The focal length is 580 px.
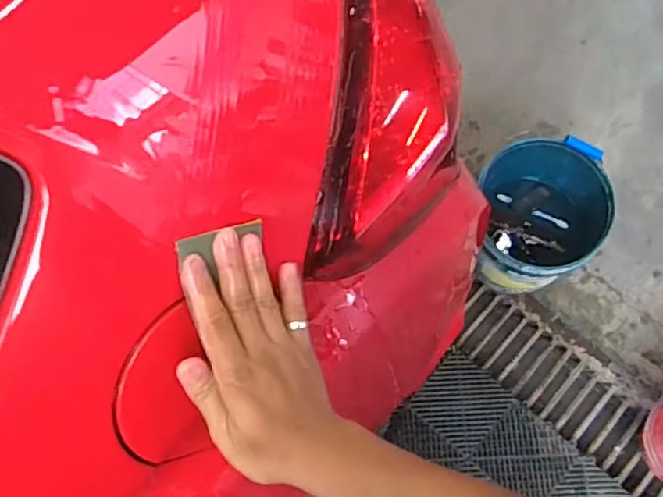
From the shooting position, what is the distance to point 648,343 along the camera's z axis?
58.80 inches

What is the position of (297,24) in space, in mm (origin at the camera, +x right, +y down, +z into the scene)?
(-23, -152, 433)

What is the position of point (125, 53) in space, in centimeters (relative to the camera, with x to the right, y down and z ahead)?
(-12.0, -11.1, 36.3)

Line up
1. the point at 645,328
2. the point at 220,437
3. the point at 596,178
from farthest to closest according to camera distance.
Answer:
the point at 645,328 → the point at 596,178 → the point at 220,437

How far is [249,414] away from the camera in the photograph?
39.5 centimetres

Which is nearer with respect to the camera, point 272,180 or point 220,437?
point 220,437

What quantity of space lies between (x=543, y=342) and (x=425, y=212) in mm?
1066

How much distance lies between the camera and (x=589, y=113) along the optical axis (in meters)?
1.73

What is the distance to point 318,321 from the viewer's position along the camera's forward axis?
1.731 feet

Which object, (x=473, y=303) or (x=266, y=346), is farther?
(x=473, y=303)

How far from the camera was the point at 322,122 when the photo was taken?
0.45 metres

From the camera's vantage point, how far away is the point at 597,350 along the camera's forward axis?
4.909 feet

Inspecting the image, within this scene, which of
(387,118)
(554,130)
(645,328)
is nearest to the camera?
(387,118)

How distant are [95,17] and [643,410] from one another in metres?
1.54

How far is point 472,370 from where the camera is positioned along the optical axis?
1.46 meters

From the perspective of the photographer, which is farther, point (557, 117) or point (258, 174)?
point (557, 117)

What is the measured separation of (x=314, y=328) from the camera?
20.78 inches

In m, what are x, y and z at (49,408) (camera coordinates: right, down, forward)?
(-0.183, 0.105, 0.372)

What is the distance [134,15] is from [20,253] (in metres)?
0.15

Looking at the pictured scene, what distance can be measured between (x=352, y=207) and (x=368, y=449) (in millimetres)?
198

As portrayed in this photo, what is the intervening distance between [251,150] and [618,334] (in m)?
1.39

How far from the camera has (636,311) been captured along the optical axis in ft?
4.98

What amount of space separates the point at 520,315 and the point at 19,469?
1.37m
